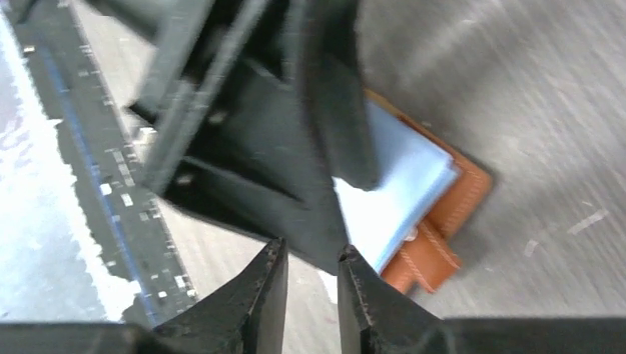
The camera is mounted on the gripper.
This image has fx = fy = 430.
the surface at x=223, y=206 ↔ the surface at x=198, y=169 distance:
0.7 in
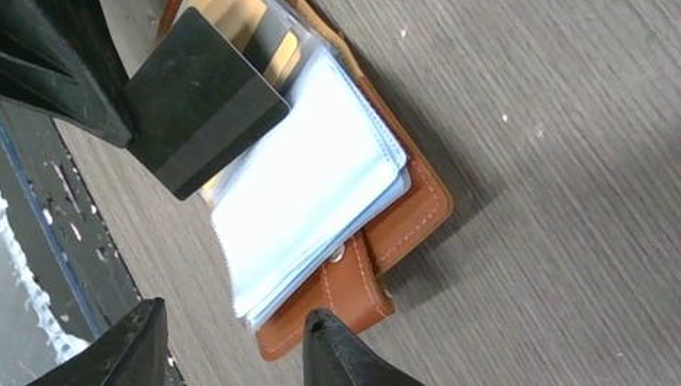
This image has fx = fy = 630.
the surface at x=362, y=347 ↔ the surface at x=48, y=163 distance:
13.1 in
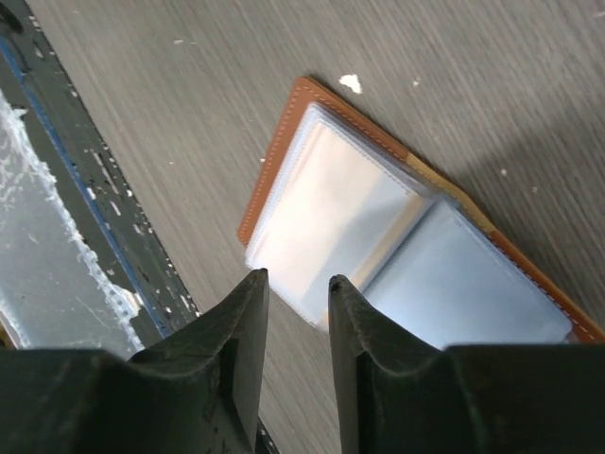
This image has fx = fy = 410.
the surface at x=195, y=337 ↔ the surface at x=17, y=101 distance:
14.4 in
